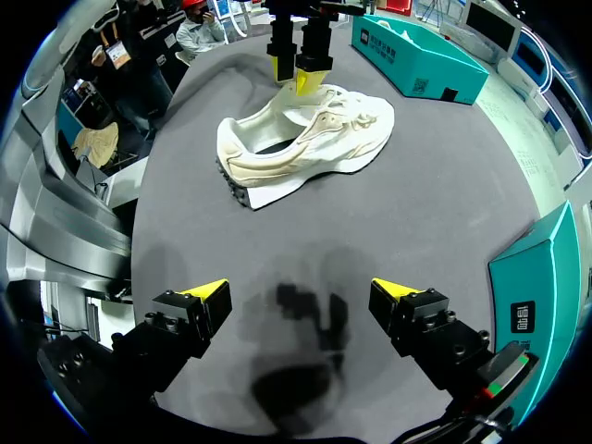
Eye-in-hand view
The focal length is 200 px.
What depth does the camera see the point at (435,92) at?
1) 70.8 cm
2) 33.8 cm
2
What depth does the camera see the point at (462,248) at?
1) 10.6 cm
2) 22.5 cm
2
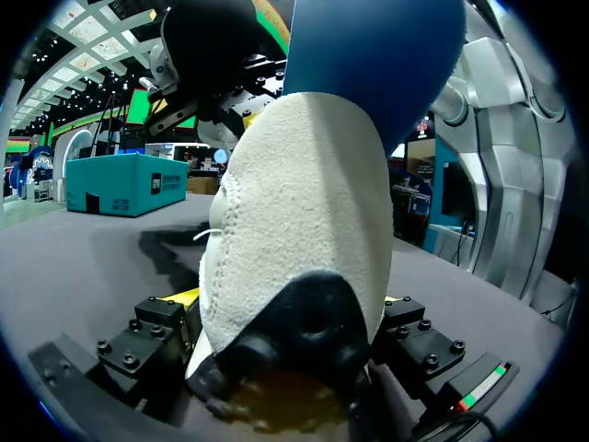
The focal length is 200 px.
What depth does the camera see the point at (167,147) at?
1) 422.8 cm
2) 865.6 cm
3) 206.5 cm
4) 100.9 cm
1
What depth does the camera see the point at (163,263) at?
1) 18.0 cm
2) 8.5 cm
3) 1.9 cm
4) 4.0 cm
1
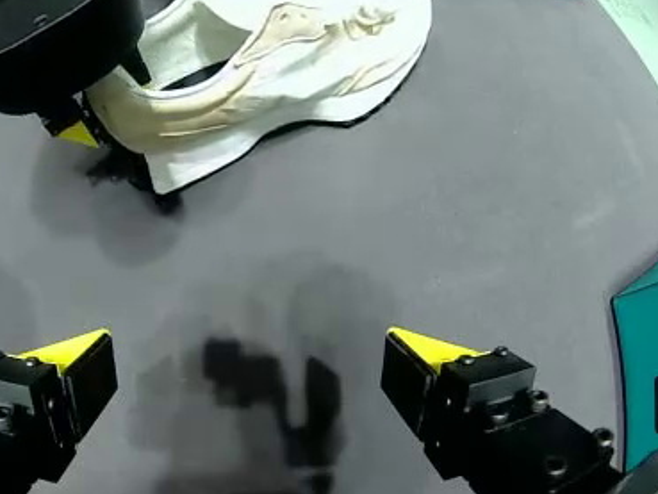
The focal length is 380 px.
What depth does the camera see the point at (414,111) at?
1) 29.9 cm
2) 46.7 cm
1
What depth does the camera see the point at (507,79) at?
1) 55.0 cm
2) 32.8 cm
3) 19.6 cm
2
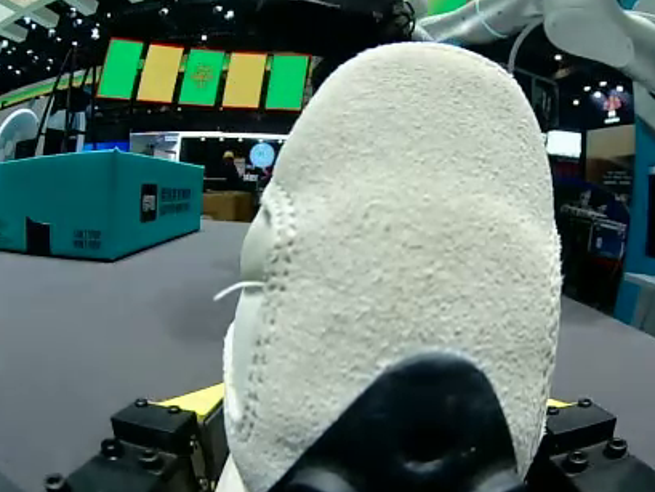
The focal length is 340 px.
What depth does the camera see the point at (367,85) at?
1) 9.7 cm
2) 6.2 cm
2
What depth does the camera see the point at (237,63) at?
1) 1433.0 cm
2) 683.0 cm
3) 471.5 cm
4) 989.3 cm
3
